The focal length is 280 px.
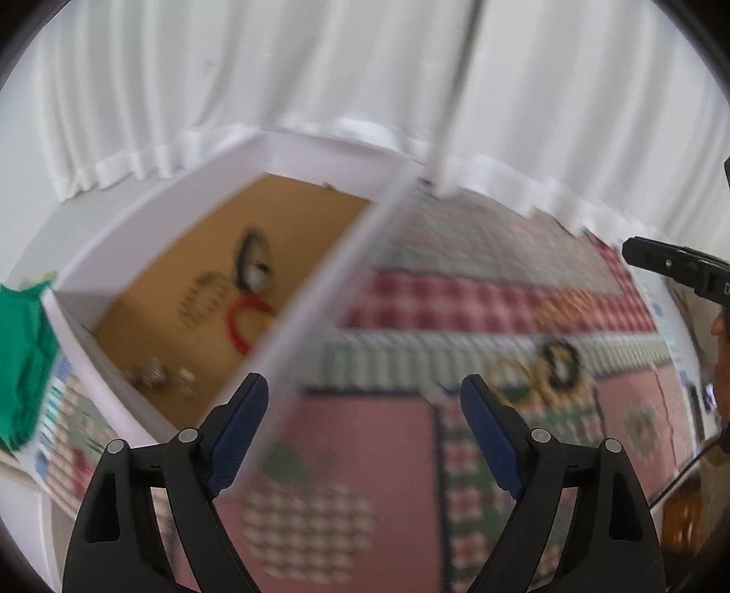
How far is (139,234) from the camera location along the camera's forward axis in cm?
28.6

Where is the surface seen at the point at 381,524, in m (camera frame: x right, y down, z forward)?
(0.016, 0.186, 0.181)

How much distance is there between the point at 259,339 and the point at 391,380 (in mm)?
142

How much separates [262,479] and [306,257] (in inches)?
10.45

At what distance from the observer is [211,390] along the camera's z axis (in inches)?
9.26

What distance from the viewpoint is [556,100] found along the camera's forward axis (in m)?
0.327

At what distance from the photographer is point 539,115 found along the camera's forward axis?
36.7 centimetres

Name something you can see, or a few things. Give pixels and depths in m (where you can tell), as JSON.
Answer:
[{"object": "red bracelet", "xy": [237, 324]}, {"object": "bead bracelet", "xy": [203, 297]}, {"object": "watch", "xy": [253, 265], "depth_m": 0.331}, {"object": "patchwork cloth", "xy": [456, 310], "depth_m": 0.335}]

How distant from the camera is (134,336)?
253 mm

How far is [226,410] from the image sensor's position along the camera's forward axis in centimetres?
8.1

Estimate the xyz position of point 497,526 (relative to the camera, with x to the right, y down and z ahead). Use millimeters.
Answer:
(125, 208, 176)

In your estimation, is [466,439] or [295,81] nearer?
[466,439]

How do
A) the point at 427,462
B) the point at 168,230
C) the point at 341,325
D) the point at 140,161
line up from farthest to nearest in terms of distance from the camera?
the point at 140,161 → the point at 168,230 → the point at 341,325 → the point at 427,462

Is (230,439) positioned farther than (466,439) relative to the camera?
No

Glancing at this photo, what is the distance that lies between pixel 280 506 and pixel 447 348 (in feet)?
0.764

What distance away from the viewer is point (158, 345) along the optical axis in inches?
9.99

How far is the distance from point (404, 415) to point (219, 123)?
62.0cm

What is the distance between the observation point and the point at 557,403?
0.865 feet
